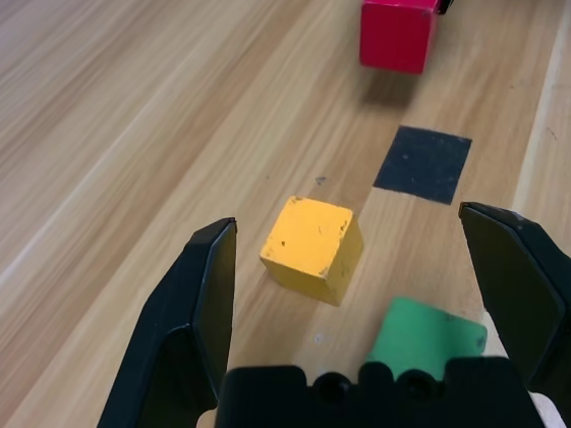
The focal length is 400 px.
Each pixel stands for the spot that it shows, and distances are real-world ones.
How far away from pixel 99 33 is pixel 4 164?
0.540 feet

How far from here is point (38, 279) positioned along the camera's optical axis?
0.889 feet

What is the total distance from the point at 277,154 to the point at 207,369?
21.6 cm

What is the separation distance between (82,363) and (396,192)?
0.209m

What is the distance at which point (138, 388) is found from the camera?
6.5 cm

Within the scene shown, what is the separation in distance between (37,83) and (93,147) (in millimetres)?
121

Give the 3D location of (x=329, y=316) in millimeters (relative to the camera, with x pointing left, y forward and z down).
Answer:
(-24, 214, 55)

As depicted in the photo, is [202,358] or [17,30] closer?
[202,358]

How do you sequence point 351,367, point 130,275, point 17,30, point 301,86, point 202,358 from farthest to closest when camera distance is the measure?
point 17,30
point 301,86
point 130,275
point 351,367
point 202,358

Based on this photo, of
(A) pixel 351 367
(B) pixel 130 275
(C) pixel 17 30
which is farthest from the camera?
(C) pixel 17 30

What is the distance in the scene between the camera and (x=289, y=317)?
0.220 metres

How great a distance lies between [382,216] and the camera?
0.784 ft

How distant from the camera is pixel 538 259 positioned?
8.3cm

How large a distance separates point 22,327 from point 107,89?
212 mm

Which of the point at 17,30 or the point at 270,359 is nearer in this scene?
the point at 270,359

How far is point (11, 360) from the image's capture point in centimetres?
24.4

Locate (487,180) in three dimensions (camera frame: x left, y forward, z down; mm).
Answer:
(-121, 235, -20)

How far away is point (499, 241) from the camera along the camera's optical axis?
0.321 ft

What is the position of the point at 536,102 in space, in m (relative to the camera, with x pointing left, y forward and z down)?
(-0.166, 0.256, -0.074)

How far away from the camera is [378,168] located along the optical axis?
0.845 ft

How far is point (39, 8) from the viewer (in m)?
0.449

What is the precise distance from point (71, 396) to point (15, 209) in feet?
0.520

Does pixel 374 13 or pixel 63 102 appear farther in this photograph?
pixel 63 102
